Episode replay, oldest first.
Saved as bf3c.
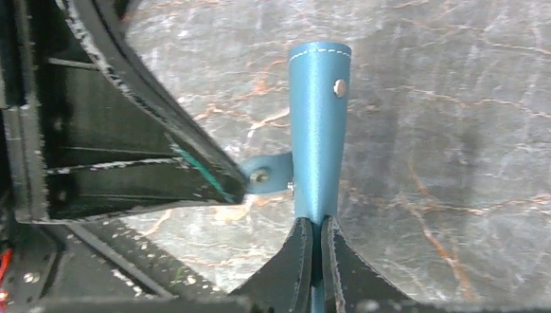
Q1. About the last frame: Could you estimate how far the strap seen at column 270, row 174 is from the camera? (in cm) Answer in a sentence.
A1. Along the camera's viewing axis, the strap seen at column 270, row 174 is 20 cm out.

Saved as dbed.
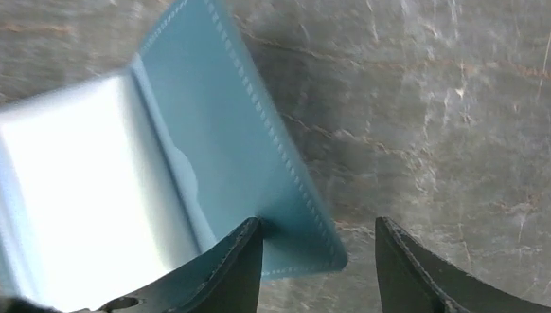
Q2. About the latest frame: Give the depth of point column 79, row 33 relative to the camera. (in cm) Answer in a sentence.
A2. The range from the camera to point column 79, row 33 is 19 cm.

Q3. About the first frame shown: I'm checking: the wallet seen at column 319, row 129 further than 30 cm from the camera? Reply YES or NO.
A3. NO.

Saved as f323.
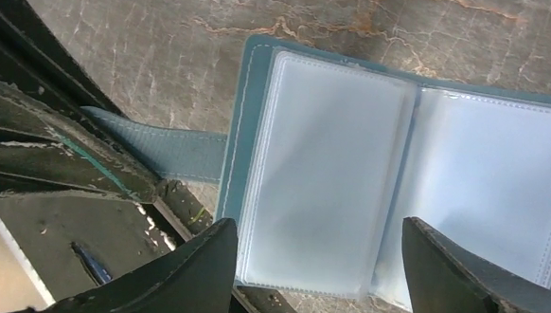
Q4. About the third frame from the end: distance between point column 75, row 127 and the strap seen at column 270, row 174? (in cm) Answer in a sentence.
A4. The actual distance between point column 75, row 127 and the strap seen at column 270, row 174 is close to 8 cm.

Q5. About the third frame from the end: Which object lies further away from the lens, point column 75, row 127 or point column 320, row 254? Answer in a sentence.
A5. Of point column 75, row 127 and point column 320, row 254, the camera is farther from point column 75, row 127.

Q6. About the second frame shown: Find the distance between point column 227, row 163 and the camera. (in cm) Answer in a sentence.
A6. The range from the camera to point column 227, row 163 is 16 cm.

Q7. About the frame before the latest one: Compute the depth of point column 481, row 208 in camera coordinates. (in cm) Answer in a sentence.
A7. The distance from the camera to point column 481, row 208 comes out to 17 cm.

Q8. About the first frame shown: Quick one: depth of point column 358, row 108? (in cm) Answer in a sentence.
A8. From where the picture was taken, point column 358, row 108 is about 24 cm away.

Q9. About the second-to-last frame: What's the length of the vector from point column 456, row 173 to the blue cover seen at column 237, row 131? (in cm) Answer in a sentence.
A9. The segment joining point column 456, row 173 and the blue cover seen at column 237, row 131 has a length of 10 cm.

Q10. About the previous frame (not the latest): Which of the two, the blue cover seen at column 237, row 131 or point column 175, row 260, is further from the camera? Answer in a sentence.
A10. As for the blue cover seen at column 237, row 131 and point column 175, row 260, the farther away is point column 175, row 260.

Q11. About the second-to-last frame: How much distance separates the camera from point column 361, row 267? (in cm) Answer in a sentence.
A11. Point column 361, row 267 is at a depth of 17 cm.

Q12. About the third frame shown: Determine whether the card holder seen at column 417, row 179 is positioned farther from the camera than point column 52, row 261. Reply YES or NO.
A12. NO.

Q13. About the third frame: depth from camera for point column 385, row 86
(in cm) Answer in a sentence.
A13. The camera is separated from point column 385, row 86 by 16 cm.

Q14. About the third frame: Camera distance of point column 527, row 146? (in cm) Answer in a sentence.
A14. The depth of point column 527, row 146 is 14 cm.

